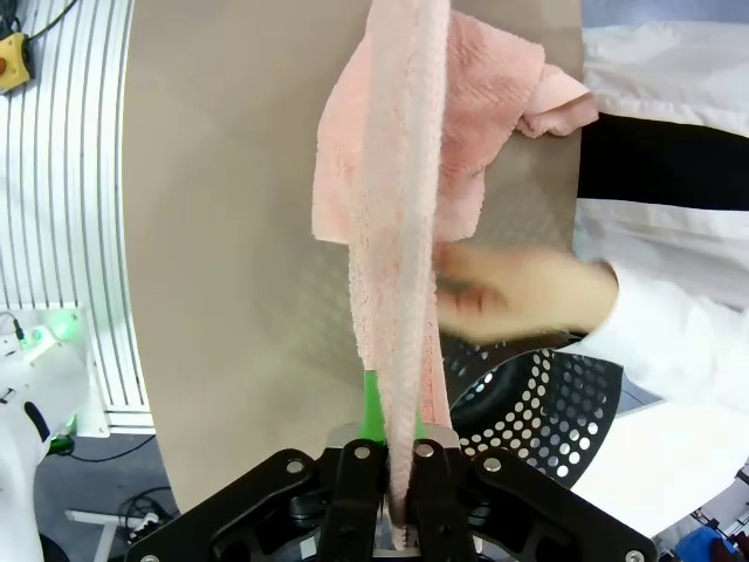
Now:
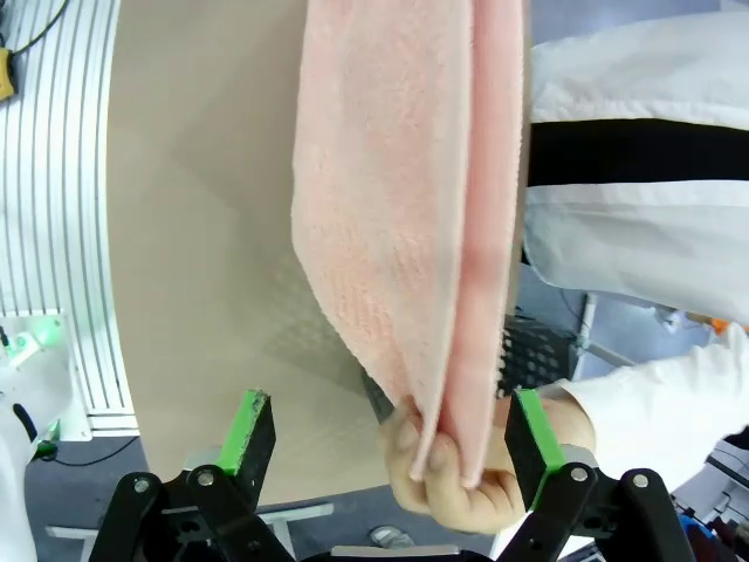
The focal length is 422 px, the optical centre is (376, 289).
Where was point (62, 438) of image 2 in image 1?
[79, 433]
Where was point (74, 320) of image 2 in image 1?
[92, 314]
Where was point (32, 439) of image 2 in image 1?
[44, 439]
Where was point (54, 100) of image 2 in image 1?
[73, 85]
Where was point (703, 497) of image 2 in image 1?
[728, 507]
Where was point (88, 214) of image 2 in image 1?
[108, 205]
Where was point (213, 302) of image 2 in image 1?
[237, 303]
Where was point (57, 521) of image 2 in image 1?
[78, 506]
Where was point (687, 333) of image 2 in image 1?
hidden
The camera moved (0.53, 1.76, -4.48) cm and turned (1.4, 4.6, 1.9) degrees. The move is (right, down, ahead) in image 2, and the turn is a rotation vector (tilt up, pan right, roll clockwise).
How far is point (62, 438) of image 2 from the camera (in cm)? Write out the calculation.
Match in image 1: (79, 433)
Lens distortion: too large to triangulate
Estimated depth ≈ 58.5 cm
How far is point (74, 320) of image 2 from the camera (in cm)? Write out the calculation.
Match in image 1: (92, 314)
Lens distortion: too large to triangulate
Estimated depth ≈ 57.1 cm
